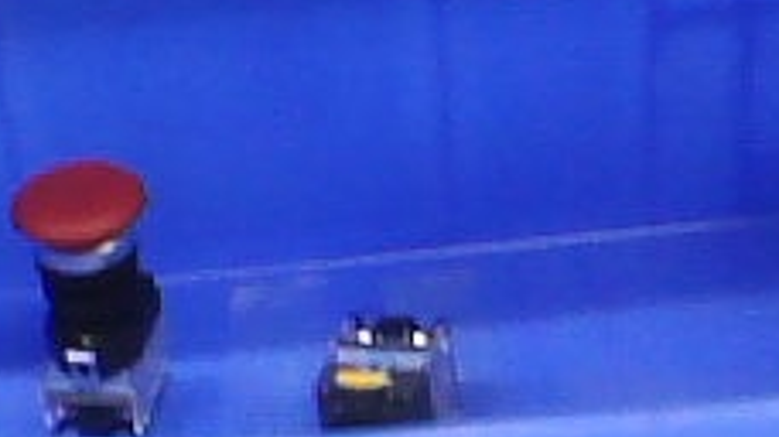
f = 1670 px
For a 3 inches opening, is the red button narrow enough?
yes
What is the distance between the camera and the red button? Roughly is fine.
18 inches
